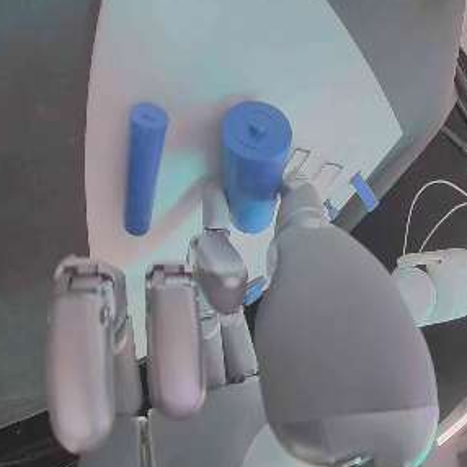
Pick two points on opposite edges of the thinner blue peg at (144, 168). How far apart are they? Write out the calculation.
Real size ≈ 4.9 cm
Edge pixels: (139, 236), (149, 104)
Apparent size = √((149 - 139)² + (236 - 104)²) = 132 px
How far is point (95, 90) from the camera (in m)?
0.06
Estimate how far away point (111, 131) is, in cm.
6.9
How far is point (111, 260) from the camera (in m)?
0.12
